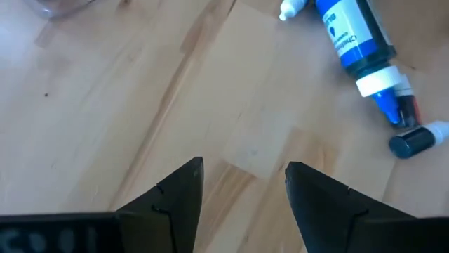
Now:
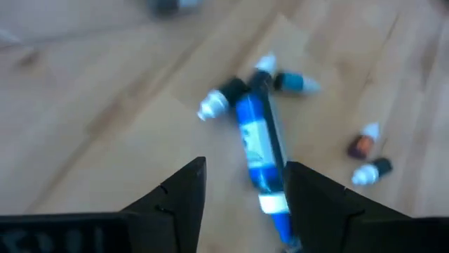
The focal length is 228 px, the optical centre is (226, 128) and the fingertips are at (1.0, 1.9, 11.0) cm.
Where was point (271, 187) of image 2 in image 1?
[369, 66]
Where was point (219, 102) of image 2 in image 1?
out of view
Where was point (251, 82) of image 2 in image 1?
out of view
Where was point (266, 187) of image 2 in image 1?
[363, 67]
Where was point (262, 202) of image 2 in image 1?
[360, 86]
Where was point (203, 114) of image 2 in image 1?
[284, 13]
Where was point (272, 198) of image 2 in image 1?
[372, 76]
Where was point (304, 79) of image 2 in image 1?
out of view
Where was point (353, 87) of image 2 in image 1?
out of view
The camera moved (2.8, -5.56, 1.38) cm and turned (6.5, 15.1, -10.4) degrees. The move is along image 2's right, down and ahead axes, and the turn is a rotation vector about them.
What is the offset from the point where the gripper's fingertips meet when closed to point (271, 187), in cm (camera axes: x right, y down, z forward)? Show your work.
Same point in image 1: (369, 66)
Lens distortion: small
With the camera's turn undone = (369, 66) rotated by (-6.5, -15.1, 10.4) degrees = (299, 117)
Parallax in y = 117 − 187 = -70 px
Pixels from centre = 117 − 128 = -11 px
Depth = (focal length × move down − pixels from centre × move ahead) / parallax = (228 × (-5.56) − (-11) × 1.38) / (-70) = (-1267.68 − (-15.18)) / (-70) = -1252.5 / (-70) = 17.9 cm
Right of the camera = (x − centre x) × depth / focal length = (271 − 226) × 17.9 / 228 = 3.5 cm
Down from the camera = (y − centre y) × depth / focal length = (187 − 128) × 17.9 / 228 = 4.6 cm
Offset = (right, down, depth) − fingertips = (3.5, 4.6, 17.9) − (1.0, 1.9, 11.0) = (2.5, 2.7, 6.9) cm
Would closing now pinch that exact spot? no
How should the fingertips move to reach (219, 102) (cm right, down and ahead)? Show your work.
Same point in image 1: out of view, so can't triangulate
Estimated depth ≈ 18.8 cm
Right of the camera = (x − centre x) × depth / focal length = (219 − 226) × 18.8 / 228 = -0.6 cm
Down from the camera = (y − centre y) × depth / focal length = (102 − 128) × 18.8 / 228 = -2.1 cm
Offset = (right, down, depth) − fingertips = (-0.6, -2.1, 18.8) − (1.0, 1.9, 11.0) = (-1.6, -4.0, 7.8) cm
Would closing now pinch that exact spot? no
